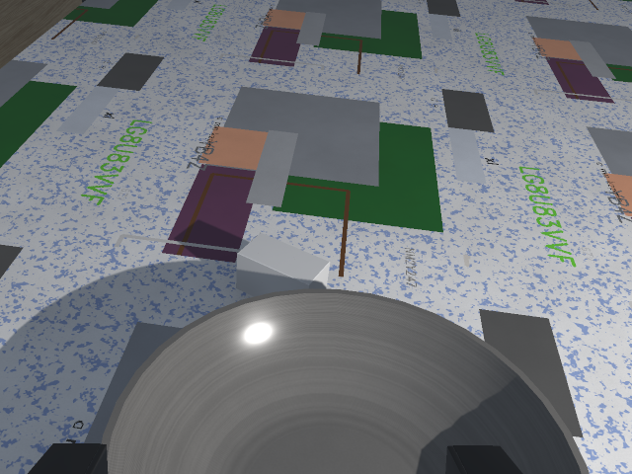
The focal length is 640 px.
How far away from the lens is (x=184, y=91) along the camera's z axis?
0.545 meters

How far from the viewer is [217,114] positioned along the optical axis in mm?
517

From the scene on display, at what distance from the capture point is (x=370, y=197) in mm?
438

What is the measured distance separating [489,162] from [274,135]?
0.164 m

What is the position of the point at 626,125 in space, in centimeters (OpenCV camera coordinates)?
(26.6, -9.5, 56.8)

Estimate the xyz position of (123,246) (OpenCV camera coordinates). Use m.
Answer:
(-0.112, 0.005, 0.372)

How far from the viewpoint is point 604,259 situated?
408 mm

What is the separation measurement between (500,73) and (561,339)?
0.366 metres

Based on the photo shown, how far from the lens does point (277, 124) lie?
0.511m

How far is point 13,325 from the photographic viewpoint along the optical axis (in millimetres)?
314

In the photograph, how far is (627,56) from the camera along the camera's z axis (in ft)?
2.328

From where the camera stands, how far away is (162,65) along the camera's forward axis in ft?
1.916

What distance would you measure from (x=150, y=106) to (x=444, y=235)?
262 millimetres

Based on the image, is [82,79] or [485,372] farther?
[82,79]

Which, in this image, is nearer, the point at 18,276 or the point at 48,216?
the point at 18,276

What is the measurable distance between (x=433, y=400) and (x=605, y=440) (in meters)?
0.082
